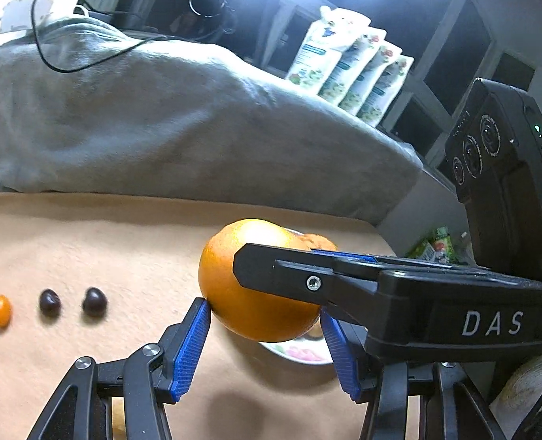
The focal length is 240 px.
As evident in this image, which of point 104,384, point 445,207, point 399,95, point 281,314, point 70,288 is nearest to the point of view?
point 104,384

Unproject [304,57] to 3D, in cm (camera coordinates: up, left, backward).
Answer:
(34.0, -7.2, -42.1)

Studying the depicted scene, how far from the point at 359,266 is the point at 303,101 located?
259 mm

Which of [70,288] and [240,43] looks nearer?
[70,288]

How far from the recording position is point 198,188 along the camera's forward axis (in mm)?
287

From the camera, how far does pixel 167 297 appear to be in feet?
0.682

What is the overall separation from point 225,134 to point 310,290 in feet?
0.713

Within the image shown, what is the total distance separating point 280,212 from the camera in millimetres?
376

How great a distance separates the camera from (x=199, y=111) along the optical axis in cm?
22.5

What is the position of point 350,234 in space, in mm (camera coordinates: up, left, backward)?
(-25, -149, -438)

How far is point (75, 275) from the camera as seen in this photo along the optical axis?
172mm

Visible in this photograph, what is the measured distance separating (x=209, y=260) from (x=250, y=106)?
0.624 ft

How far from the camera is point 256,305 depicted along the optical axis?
0.108 metres

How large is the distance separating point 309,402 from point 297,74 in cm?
53.9

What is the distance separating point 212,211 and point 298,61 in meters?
0.375

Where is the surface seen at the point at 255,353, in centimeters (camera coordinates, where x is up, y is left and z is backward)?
(-12.4, 1.4, -20.1)

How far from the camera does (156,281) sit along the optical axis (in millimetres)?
215

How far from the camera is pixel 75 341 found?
0.432ft

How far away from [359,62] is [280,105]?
1.044 ft

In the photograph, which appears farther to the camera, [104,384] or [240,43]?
[240,43]

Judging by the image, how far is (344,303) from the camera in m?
0.069

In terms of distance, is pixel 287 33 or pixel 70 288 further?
pixel 287 33

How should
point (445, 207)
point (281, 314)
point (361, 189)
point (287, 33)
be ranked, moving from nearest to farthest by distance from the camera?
point (281, 314) < point (361, 189) < point (445, 207) < point (287, 33)
